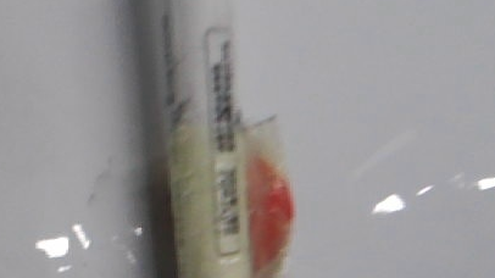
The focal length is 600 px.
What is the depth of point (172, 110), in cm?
13.0
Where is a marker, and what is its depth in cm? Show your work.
Location: (207, 172)
Endpoints: (176, 240), (248, 235)
Size in the image = √((248 − 176)² + (240 − 235)²) = 72 px
True size ≈ 1.6 cm
Depth = focal length × true size / size in the image = 600 × 1.6 / 72 = 13.3 cm
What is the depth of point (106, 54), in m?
0.143
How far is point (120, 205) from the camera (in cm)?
14.7
